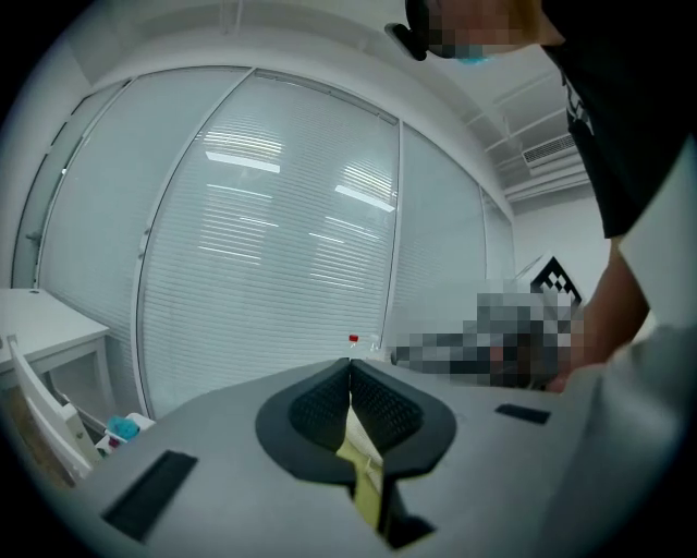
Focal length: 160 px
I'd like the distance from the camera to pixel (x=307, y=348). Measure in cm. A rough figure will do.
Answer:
That's 66 centimeters.
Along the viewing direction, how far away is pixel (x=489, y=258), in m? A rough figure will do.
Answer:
Looks like 1.31 meters.
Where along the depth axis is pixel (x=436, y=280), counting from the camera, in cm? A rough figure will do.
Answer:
About 96 centimeters.
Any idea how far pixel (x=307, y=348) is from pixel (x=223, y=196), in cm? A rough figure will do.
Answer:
Straight line: 73 centimeters.
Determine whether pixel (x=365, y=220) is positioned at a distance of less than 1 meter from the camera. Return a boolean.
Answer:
True
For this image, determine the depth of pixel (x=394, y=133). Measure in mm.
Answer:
Its depth is about 917 millimeters.
